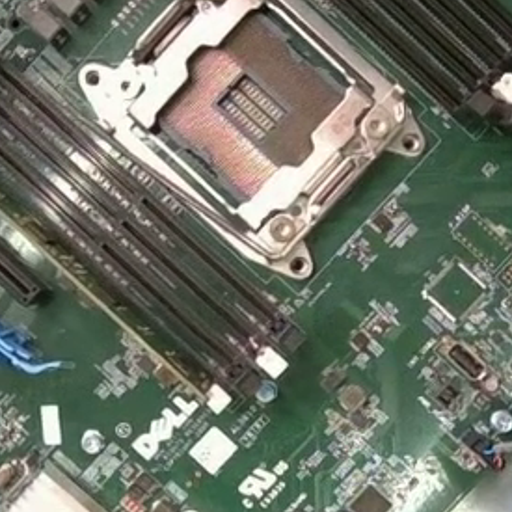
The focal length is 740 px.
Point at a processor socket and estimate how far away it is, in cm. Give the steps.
Location: (242, 101)
Opposite edges: (154, 21), (343, 193)
Size in pixels = sqrt((343 - 154)^2 + (193 - 21)^2) = 256 px
Real size: about 8.5 cm
Distance from the camera = focal length * real size / size in pixels = 740 * 8.5 / 256 = 24.6 cm
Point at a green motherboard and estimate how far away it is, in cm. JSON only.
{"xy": [449, 308], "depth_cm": 25.2}
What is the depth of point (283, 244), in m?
0.25
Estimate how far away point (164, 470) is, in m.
0.26
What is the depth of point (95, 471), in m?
0.26
